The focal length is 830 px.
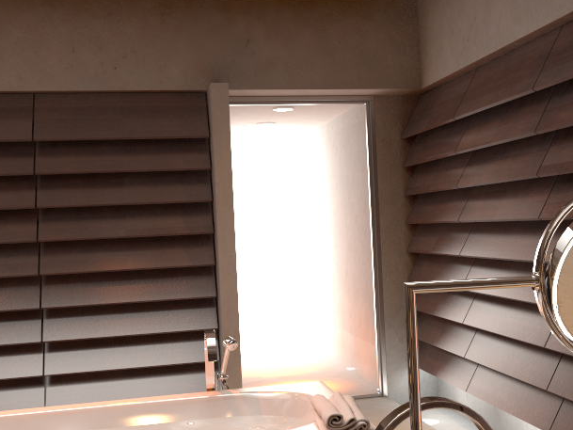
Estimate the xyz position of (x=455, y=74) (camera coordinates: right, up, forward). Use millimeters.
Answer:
(989, 820, 4815)

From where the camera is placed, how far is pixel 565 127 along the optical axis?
11.6 feet

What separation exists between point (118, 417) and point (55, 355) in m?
1.71

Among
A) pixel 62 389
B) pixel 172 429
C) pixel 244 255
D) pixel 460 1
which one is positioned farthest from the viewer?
pixel 244 255

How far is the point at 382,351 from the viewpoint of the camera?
5.49 metres

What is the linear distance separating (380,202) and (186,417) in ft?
8.35

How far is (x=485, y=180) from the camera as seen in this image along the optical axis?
13.6 ft

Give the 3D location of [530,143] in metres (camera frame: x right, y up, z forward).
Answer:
(1.14, 0.34, 3.84)

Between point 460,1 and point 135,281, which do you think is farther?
point 135,281

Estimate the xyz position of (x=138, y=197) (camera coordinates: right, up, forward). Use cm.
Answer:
(-85, 10, 494)

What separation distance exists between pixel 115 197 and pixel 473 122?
2089 mm

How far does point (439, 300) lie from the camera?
5039 mm

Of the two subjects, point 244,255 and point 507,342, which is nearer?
point 507,342

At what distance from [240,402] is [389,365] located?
2.30 meters

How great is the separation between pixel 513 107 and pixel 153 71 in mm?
2170

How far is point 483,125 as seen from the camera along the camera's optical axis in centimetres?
431

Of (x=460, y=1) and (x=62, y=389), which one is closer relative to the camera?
(x=460, y=1)

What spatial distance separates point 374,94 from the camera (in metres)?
5.47

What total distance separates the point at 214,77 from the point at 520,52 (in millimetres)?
1914

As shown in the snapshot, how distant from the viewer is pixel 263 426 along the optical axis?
3.15 meters

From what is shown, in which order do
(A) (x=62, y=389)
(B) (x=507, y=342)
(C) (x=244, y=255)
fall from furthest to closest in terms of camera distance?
(C) (x=244, y=255) > (A) (x=62, y=389) > (B) (x=507, y=342)

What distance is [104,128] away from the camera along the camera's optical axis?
4933mm

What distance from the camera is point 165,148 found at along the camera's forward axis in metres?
5.03
